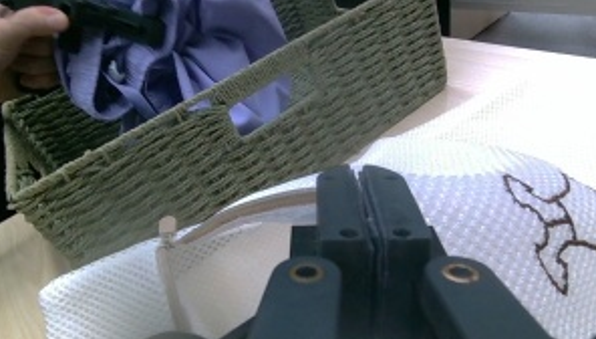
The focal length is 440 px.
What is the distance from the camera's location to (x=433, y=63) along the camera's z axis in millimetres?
428

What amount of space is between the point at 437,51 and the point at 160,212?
0.30m

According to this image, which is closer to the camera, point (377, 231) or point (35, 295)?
point (377, 231)

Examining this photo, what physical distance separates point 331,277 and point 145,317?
8.3 centimetres

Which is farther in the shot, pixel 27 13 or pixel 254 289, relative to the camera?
pixel 27 13

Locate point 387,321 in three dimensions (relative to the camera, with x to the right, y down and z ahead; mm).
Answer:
(17, 28, 80)

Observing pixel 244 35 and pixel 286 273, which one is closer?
pixel 286 273

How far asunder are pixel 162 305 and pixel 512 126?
1.064ft

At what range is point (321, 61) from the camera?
0.36 metres

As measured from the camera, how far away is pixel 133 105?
39.5 centimetres

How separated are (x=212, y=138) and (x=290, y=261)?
0.889 feet

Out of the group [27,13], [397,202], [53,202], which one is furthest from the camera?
[27,13]

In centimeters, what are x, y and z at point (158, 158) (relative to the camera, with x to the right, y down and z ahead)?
(-9.9, -0.8, 31.7)

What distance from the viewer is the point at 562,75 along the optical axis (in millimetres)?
389

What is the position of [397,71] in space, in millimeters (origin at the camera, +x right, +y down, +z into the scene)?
(93, -91, 406)

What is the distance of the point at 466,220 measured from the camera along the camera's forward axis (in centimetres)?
14.5

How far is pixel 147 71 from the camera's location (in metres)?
0.38

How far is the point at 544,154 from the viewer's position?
320 millimetres

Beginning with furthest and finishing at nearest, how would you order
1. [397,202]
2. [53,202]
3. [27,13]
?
1. [27,13]
2. [53,202]
3. [397,202]

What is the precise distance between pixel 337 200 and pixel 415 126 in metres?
0.34

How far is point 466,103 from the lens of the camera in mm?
403

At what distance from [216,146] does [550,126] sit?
0.26 meters

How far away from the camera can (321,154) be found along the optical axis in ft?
1.28
